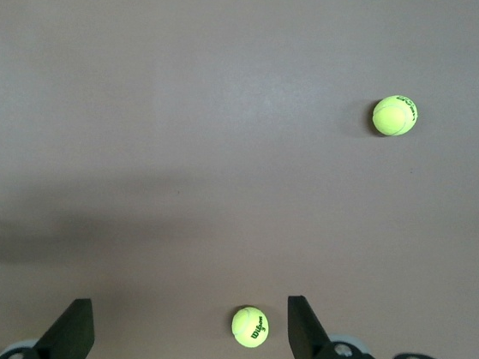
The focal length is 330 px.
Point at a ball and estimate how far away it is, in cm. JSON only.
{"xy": [394, 113], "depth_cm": 53.8}
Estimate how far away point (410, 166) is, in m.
0.605
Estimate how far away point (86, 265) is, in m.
0.627
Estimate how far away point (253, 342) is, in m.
0.593
